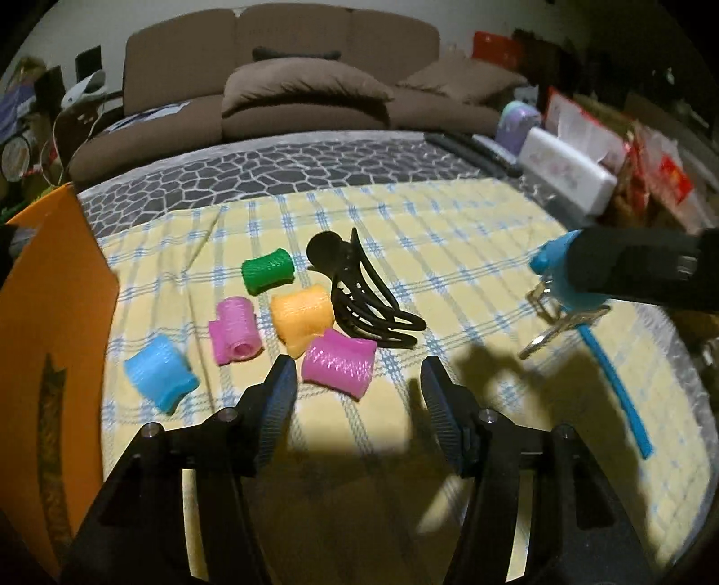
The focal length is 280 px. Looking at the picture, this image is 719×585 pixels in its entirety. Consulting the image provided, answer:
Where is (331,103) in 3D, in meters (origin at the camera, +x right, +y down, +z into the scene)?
(-0.079, -0.580, 0.720)

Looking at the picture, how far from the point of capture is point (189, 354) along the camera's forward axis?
130 mm

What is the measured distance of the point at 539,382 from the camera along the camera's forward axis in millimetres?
139

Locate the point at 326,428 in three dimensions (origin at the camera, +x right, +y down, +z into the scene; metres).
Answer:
(-0.015, 0.064, 0.118)

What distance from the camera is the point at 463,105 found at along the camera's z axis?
94.9 centimetres

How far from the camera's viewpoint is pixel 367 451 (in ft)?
0.37

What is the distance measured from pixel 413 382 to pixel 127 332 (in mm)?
178

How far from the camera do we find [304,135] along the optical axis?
39.6 cm

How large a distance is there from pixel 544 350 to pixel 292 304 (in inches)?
6.54

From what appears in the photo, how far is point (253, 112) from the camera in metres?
0.66

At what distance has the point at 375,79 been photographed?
705 mm

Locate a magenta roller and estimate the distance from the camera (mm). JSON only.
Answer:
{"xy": [339, 362], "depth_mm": 123}

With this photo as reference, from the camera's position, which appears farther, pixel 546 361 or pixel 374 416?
pixel 546 361

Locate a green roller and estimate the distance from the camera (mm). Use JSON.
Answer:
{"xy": [268, 271], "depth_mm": 165}

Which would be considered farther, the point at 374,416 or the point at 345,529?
the point at 374,416

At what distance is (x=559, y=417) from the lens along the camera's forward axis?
122 mm

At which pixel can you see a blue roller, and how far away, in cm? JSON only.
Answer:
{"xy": [159, 376], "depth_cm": 10.1}

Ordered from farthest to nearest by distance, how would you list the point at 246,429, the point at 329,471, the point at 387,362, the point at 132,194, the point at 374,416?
the point at 132,194 → the point at 387,362 → the point at 374,416 → the point at 329,471 → the point at 246,429

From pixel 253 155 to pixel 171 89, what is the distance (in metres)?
1.14

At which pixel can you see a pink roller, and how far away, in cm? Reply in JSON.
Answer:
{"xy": [235, 331], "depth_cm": 13.0}

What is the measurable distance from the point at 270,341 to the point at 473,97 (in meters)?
1.35

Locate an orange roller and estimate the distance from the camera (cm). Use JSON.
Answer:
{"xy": [301, 317], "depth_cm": 13.6}
